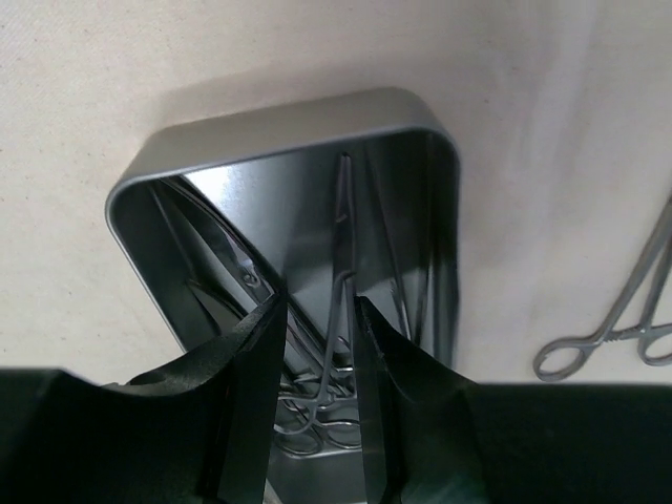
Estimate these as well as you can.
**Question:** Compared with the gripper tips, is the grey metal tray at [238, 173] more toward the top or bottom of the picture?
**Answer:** top

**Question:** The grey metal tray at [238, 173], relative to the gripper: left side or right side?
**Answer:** left

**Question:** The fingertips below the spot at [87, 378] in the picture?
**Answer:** no

